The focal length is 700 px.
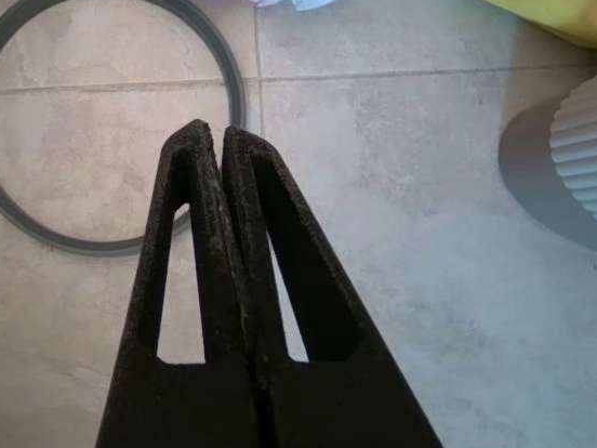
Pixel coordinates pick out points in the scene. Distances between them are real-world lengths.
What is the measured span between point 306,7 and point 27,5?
25.0cm

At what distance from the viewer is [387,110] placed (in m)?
0.636

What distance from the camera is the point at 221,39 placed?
602 millimetres

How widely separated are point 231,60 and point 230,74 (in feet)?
0.041

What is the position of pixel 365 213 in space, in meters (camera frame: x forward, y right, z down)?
(0.634, 0.055, -0.010)

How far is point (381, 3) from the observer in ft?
2.074

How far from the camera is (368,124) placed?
633mm

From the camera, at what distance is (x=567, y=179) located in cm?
56.2

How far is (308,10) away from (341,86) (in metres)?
0.074

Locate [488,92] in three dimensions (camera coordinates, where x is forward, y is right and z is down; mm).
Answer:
(650, 165, -119)

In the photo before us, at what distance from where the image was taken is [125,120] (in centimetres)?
59.9

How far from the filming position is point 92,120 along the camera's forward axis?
0.594 metres

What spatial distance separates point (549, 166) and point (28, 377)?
46.3 cm

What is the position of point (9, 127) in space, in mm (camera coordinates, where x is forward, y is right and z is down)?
(581, -259, -86)

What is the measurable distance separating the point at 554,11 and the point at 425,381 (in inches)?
12.69

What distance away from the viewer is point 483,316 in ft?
2.140

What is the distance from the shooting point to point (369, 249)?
635 mm

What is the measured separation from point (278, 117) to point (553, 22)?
22.9cm
